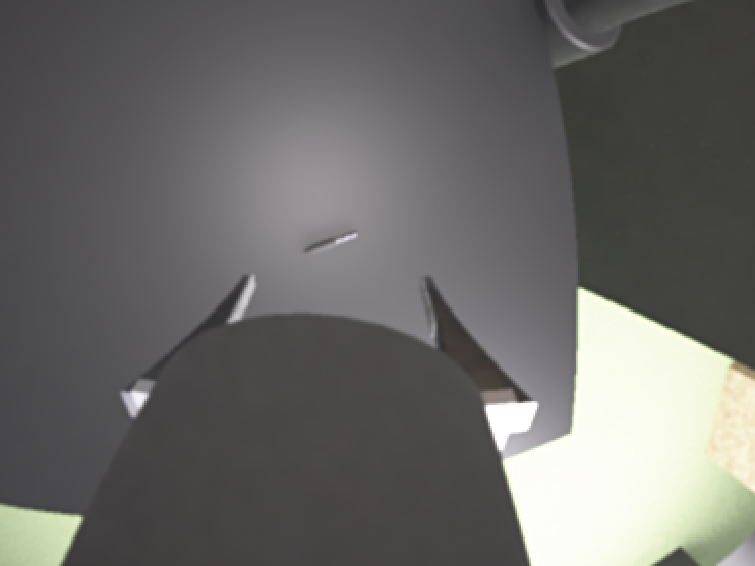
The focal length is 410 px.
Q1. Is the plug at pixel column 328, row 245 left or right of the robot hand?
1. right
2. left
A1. 2

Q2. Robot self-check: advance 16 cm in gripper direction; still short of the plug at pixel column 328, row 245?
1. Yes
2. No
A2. 2

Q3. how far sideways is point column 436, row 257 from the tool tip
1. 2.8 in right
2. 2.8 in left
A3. 1

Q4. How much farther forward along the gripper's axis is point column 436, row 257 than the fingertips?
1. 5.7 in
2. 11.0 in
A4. 1

